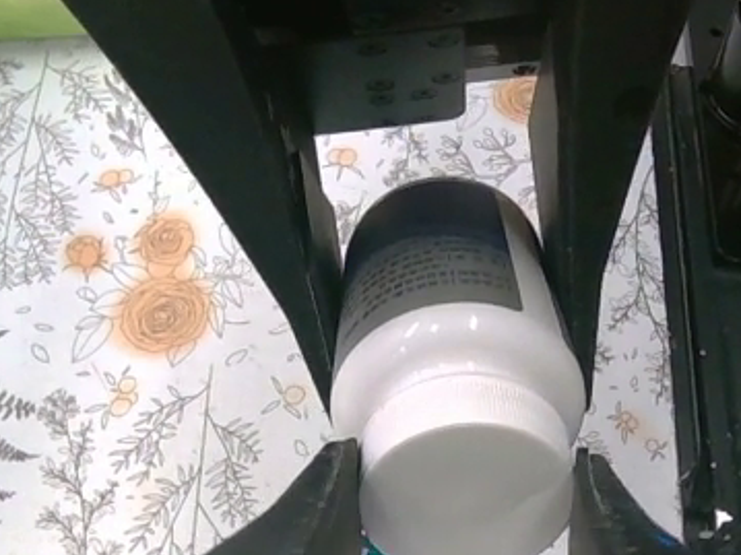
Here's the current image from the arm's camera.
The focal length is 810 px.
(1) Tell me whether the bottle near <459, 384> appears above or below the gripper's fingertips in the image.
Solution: The bottle near <459, 384> appears above the gripper's fingertips in the image.
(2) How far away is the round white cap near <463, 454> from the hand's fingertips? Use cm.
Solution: Close to 1.6 centimetres.
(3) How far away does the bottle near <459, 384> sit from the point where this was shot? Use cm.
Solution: It's roughly 13.6 centimetres from the lens.
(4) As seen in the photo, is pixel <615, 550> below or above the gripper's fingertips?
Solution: In the photo, pixel <615, 550> is below the gripper's fingertips.
